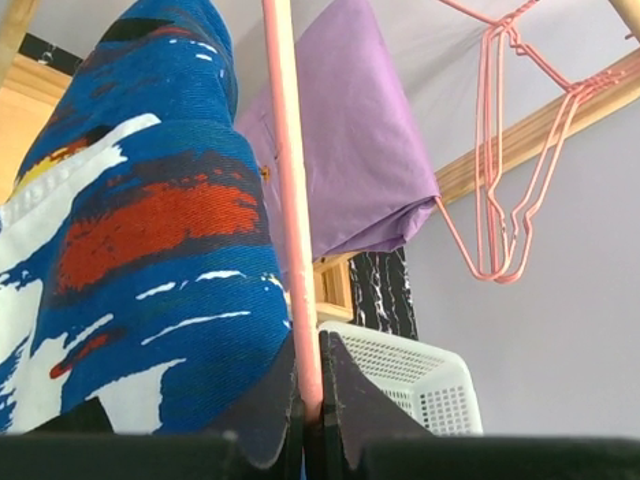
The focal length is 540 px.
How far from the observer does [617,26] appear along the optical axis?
0.782 meters

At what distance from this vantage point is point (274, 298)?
0.156 m

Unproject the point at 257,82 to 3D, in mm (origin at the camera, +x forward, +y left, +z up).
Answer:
(827, 94, 237)

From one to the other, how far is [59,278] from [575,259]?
2.813 feet

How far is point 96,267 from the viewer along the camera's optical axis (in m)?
0.165

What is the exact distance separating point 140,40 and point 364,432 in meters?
0.177

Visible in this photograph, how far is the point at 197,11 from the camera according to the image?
0.693ft

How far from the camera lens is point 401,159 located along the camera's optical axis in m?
0.527

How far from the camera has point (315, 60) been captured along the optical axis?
0.609 meters

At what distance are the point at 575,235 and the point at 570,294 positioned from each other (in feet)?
0.329

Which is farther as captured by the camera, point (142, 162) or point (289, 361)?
point (142, 162)

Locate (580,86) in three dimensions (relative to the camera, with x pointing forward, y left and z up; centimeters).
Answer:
(58.2, -28.2, 16.5)

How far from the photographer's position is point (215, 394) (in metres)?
0.138

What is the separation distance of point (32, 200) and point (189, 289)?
8.2 cm

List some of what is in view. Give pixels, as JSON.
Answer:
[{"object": "thin pink wire hanger", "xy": [291, 219]}]

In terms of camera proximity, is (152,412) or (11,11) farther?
(11,11)

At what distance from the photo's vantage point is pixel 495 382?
2.963ft

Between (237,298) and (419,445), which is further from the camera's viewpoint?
(237,298)
